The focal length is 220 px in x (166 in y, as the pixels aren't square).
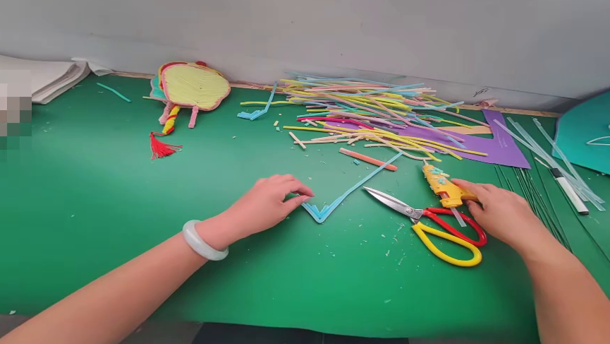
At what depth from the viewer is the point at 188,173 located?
16.36 inches

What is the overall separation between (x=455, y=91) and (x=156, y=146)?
0.76 meters

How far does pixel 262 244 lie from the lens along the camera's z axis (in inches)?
13.66

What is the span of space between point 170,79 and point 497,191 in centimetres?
68.0

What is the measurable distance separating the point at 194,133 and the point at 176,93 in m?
0.12

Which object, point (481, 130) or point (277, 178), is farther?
point (481, 130)

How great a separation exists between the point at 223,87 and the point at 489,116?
69.8 cm

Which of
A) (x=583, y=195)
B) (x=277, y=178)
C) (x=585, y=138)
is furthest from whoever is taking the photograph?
(x=585, y=138)

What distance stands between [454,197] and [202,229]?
0.39 metres

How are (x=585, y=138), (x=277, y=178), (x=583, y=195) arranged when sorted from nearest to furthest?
1. (x=277, y=178)
2. (x=583, y=195)
3. (x=585, y=138)

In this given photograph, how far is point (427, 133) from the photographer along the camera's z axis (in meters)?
0.48

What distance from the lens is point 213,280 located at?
324 mm

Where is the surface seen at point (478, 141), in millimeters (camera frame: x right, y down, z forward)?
(406, -96, 494)

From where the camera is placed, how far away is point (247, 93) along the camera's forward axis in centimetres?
55.5

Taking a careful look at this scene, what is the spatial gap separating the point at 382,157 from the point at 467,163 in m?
0.19

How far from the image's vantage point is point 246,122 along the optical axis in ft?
1.60

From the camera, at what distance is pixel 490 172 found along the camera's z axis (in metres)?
0.45

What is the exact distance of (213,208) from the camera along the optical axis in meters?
0.42

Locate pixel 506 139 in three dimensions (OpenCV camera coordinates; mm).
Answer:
(488, -105, 507)

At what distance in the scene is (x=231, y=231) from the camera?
10.71 inches

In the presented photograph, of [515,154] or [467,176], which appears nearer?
[467,176]

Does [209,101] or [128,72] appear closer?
[209,101]

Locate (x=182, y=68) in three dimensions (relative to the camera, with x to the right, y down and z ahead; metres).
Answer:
(-0.272, -0.305, 0.466)
